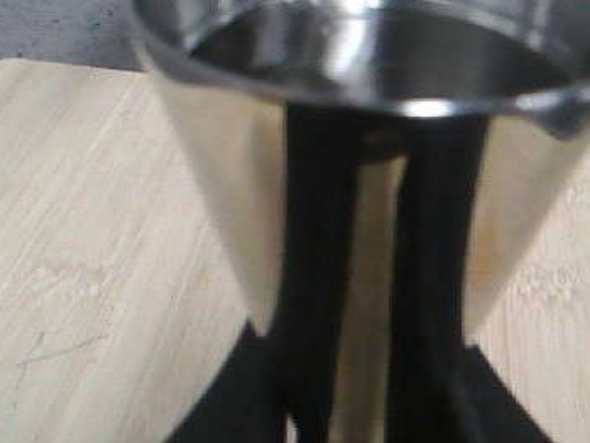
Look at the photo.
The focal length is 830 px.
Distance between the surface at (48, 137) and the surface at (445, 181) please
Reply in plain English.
The segment joining the surface at (48, 137) and the surface at (445, 181) has a length of 22.4 centimeters.
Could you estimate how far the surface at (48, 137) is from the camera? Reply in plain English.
The surface at (48, 137) sits 26.7 centimeters from the camera.
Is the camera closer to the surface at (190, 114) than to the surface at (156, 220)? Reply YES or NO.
YES.
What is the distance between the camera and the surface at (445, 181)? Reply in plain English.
The estimated depth of the surface at (445, 181) from the camera is 6.3 centimeters.
